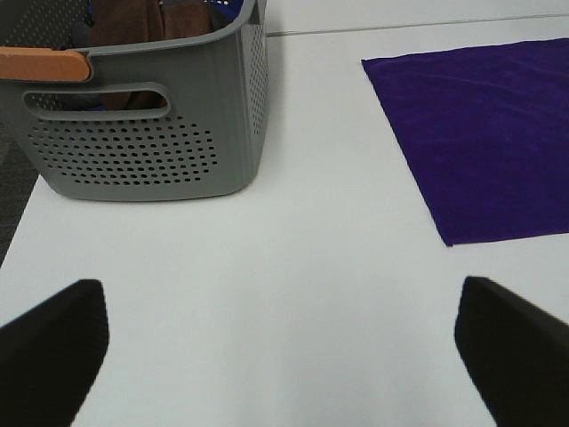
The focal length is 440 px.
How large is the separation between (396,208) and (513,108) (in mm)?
223

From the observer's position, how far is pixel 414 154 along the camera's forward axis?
50.0cm

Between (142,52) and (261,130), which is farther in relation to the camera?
(261,130)

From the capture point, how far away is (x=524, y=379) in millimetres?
93

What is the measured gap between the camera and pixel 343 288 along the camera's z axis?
393 mm

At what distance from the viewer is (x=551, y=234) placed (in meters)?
0.419

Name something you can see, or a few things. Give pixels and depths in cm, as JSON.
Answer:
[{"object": "grey basket", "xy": [151, 116], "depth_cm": 37.0}]

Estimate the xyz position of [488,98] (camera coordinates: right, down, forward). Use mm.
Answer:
(258, -120, 556)

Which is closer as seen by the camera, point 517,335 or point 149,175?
point 517,335

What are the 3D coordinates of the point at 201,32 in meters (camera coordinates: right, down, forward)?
(-0.093, -0.185, 0.504)

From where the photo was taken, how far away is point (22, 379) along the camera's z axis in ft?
0.274

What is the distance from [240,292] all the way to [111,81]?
20.7 centimetres

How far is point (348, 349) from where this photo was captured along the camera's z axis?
1.172ft

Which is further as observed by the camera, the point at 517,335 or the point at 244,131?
the point at 244,131

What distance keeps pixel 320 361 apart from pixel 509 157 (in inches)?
12.21

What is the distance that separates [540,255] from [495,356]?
1.162 ft

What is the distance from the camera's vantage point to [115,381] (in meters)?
0.352

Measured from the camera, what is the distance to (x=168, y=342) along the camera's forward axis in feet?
1.213
